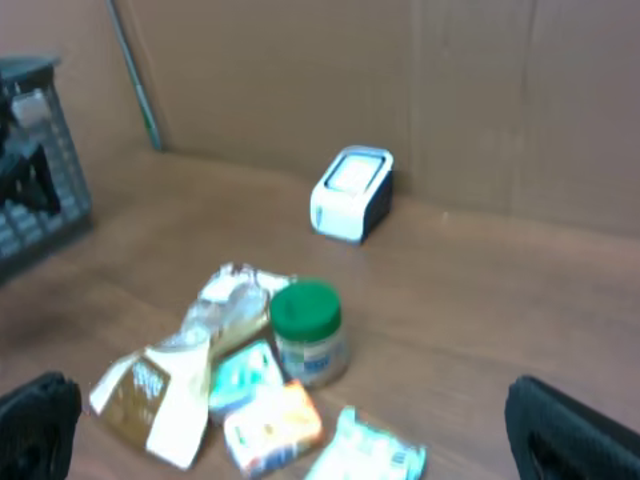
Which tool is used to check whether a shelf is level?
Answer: A spirit level
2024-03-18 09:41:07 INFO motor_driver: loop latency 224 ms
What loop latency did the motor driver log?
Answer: 224 ms
Which one is more in the foreground, pixel x=368, y=427 or the cardboard wall at x=479, y=92? Answer in a sentence.
Answer: Pixel x=368, y=427 is nearer.
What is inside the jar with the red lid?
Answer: The jar's lid is green, not red.
What is the depth value of the point at x=352, y=194, in centimeters? Tell me briefly.
Answer: Maybe 59.9 centimetres.
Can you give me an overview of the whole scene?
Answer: A cluster of small packages and a jar with a green lid sits on a brown surface, with a white and dark box-shaped object standing on its own behind them. A grey basket holding something black is partly visible on the left, and a plain brownish wall runs along the back. Two dark gripper fingertips show at the lower corners.
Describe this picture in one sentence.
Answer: A gripper's dark fingertips frame a brown surface holding a green-lidded jar, several small packets, a white and dark box-shaped object and part of a grey basket.
Depth ordering question: pixel x=635, y=64 in front of the jar at x=307, y=331 relative to the camera?
Answer: No.
